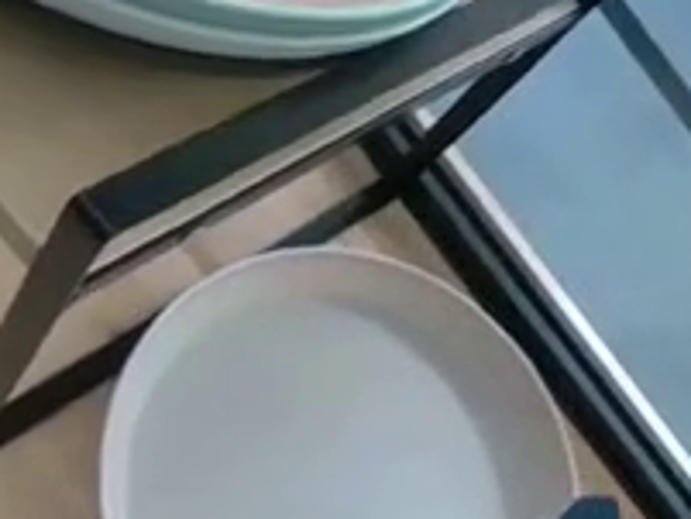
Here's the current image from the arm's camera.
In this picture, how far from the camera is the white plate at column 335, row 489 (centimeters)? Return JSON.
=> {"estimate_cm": 42.8}
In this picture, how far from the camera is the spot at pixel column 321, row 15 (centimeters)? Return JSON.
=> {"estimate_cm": 25.6}
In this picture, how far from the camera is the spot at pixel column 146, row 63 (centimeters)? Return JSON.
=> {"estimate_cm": 27.9}
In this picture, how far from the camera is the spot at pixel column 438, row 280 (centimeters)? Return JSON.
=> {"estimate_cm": 46.5}
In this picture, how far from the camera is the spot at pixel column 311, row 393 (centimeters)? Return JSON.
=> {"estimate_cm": 44.1}
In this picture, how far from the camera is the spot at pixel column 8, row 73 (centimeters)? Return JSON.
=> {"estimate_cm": 27.1}
